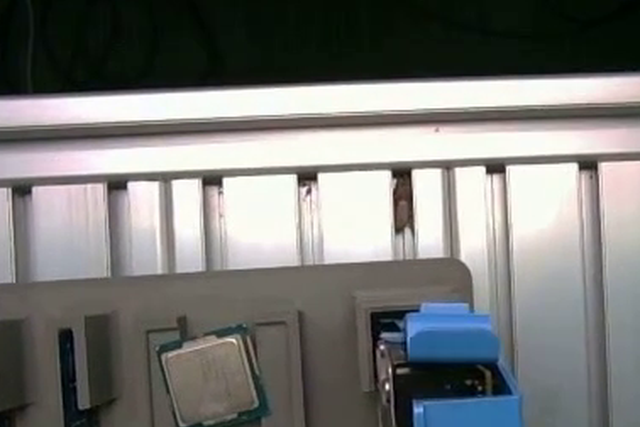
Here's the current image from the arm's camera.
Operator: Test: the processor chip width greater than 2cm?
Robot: Yep
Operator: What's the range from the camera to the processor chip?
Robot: 26.1cm
